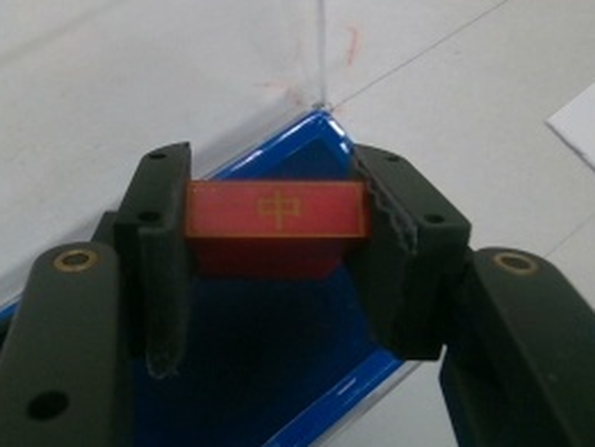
depth of point (591, 103)
Give it in cm. A rough figure will do. Around 22 centimetres.
Give me the range from the camera to point (493, 309). Give it in cm. A rough figure will do. Around 7 centimetres.
dist point (493, 309) to point (181, 172) (cm)? A rough figure will do. Around 6 centimetres.
Let me know the depth of point (19, 432). Give it in cm. A rough figure will do. Around 5 centimetres.
closer to camera: point (80, 35) or point (181, 172)? Point (181, 172).
Give the depth of point (390, 201) relative to the camera. Give it in cm. A rough figure will do. Around 9 centimetres.
From point (19, 432), how far is point (591, 103) (cm)? A rough figure will do. Around 24 centimetres.
